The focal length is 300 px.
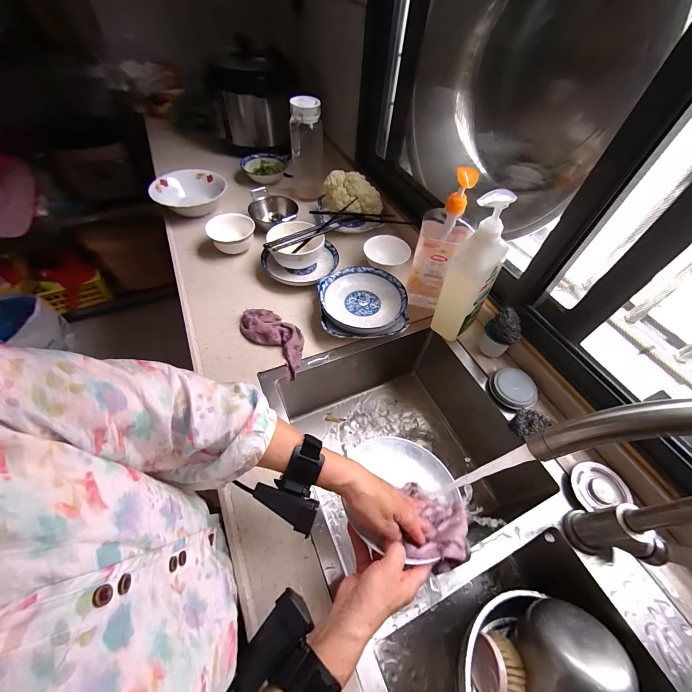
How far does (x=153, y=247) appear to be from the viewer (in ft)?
4.34

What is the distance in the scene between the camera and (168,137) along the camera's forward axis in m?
1.12

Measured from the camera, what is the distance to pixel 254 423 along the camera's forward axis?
1.025 feet

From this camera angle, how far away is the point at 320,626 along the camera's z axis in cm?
31.1

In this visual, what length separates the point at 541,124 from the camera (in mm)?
1085

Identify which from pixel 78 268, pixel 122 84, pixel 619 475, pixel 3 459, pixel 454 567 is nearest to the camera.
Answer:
pixel 3 459

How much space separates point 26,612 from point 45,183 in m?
1.60

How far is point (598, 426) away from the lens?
21.9 centimetres

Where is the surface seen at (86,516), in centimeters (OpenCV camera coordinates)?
(-16.4, 10.8, 19.3)

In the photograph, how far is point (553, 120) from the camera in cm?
108.2

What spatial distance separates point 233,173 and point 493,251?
0.92 metres

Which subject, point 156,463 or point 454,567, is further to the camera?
point 454,567

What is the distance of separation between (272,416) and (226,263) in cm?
54.0

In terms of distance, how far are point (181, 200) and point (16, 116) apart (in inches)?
30.61

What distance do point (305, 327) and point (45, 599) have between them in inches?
20.35

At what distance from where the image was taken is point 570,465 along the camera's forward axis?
504mm

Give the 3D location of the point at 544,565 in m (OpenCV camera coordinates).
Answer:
(0.358, 0.397, 0.551)

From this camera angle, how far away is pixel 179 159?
111.0 centimetres

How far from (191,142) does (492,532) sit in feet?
4.71

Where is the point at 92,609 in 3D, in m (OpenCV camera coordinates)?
(-0.150, 0.156, 0.180)

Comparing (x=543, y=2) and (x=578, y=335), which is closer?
(x=578, y=335)

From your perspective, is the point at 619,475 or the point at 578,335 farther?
the point at 578,335

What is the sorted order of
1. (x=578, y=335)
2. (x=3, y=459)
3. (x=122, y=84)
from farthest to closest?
(x=122, y=84)
(x=578, y=335)
(x=3, y=459)
